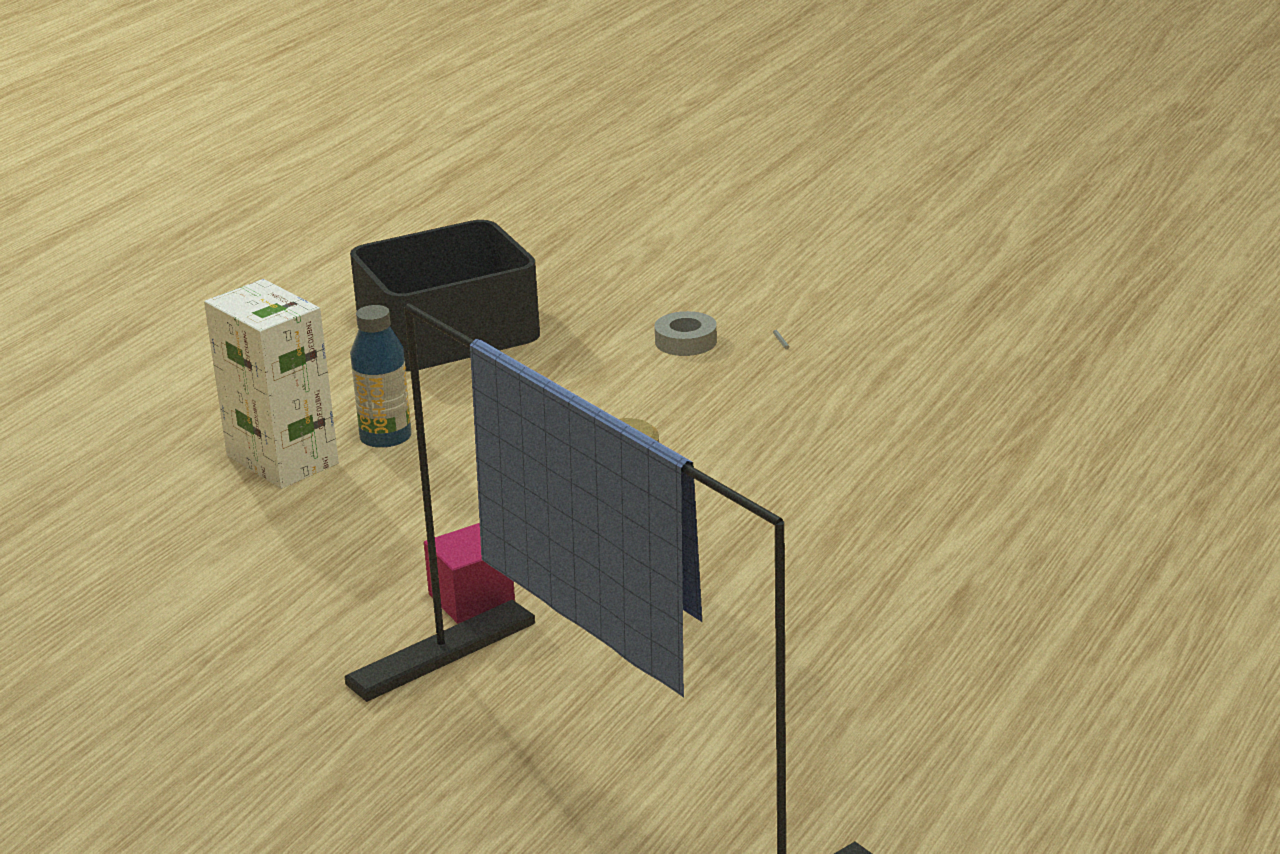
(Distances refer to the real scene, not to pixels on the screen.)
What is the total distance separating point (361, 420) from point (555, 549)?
0.56m

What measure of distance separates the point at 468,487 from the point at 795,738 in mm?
466

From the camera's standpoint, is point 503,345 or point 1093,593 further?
point 503,345

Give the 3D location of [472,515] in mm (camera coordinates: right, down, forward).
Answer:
(-146, 77, 1903)

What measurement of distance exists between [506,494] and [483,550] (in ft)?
0.23

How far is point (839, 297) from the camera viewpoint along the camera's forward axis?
2.26 m

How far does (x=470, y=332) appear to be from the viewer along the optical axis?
2.16m

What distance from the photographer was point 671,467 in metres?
1.36

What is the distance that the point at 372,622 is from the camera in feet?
5.78

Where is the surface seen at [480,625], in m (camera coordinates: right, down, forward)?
(-0.127, 0.158, 1.731)

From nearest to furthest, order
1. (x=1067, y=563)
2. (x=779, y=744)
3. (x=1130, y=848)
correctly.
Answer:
(x=779, y=744)
(x=1130, y=848)
(x=1067, y=563)

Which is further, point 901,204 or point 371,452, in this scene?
point 901,204

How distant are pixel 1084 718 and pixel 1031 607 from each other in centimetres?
15.0

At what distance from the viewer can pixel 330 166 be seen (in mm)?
2631

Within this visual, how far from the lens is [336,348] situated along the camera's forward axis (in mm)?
2199

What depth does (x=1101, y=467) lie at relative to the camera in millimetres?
1935

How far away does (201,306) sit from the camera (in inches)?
90.46
